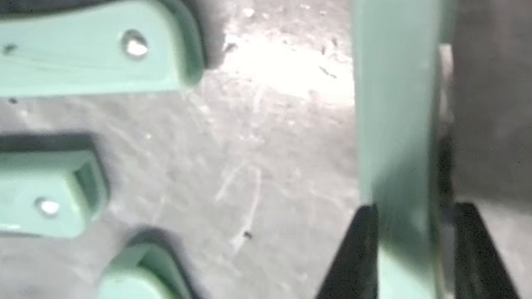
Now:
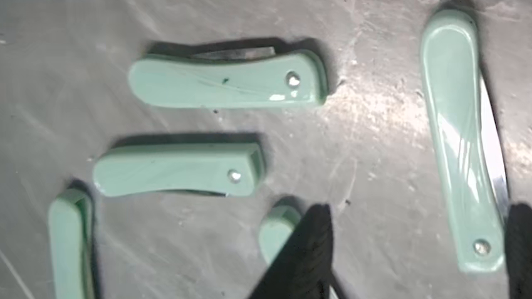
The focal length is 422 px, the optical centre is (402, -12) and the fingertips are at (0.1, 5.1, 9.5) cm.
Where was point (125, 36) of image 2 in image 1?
out of view
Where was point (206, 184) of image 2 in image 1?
[0, 221]
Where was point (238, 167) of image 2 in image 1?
[52, 192]
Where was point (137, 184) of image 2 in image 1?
out of view
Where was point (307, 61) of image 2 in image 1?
[159, 11]
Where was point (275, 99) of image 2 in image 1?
[105, 79]
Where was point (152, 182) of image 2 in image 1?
out of view
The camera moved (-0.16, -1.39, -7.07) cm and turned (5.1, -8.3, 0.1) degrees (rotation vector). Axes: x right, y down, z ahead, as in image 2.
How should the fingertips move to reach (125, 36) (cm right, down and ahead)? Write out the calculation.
In image 1: out of view, so can't triangulate
Estimated depth: about 20.6 cm
Right of the camera: about -13.6 cm
Down from the camera: about 2.2 cm
Offset = (right, down, depth) - fingertips = (-13.6, 2.2, 20.6) - (0.1, 5.1, 9.5) = (-13.7, -2.9, 11.1) cm
Between the fingers? no
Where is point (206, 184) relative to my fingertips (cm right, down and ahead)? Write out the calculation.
In image 1: (0, 221)
Lens distortion: small
Without the rotation = (0, 221) rotated by (-5.1, 8.3, -0.1) degrees = (87, 242)
Disparity in x = 87 - 206 = -119 px
Pixels from centre = 87 - 402 = -315 px
Depth = (focal length * move right - pixels from centre * move ahead) / disparity = (422 * (-0.16) - (-315) * (-7.07)) / (-119) = (-67.52 - 2227.05) / (-119) = -2294.57 / (-119) = 19.3 cm
Right of the camera: about -9.0 cm
Down from the camera: about 8.4 cm
Offset = (right, down, depth) - fingertips = (-9.0, 8.4, 19.3) - (0.1, 5.1, 9.5) = (-9.1, 3.3, 9.8) cm
Between the fingers? no
